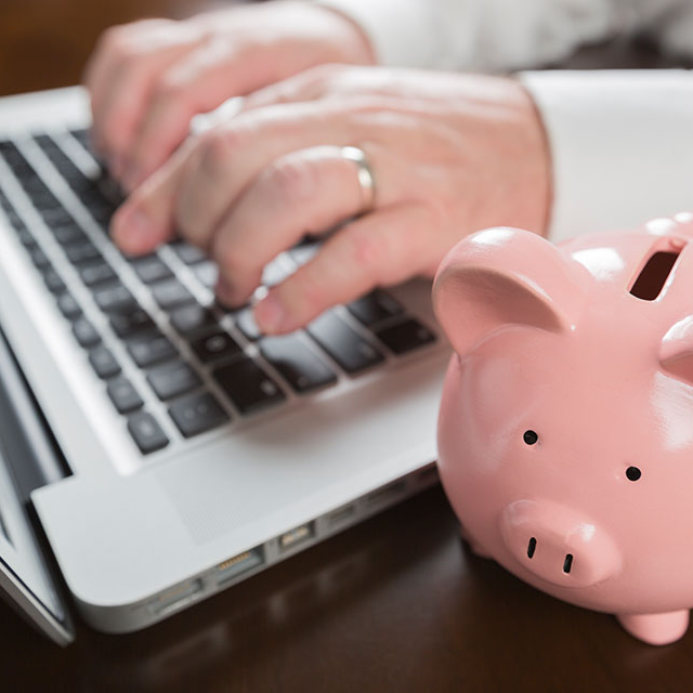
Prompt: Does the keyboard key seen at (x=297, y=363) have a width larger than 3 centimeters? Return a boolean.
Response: false

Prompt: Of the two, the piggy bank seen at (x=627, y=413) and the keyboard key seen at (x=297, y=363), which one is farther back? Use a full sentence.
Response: Of the piggy bank seen at (x=627, y=413) and the keyboard key seen at (x=297, y=363), the one with the larger depth is the keyboard key.

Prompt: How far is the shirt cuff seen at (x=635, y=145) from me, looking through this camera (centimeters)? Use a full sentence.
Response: Measured from the camera, the shirt cuff seen at (x=635, y=145) is 43.7 centimeters away.

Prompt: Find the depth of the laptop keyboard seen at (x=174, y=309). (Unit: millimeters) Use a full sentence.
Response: The estimated depth of the laptop keyboard seen at (x=174, y=309) from the camera is 414 millimeters.

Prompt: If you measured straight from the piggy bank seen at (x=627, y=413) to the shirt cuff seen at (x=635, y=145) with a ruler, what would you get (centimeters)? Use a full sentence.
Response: The actual distance between the piggy bank seen at (x=627, y=413) and the shirt cuff seen at (x=635, y=145) is close to 21.1 centimeters.

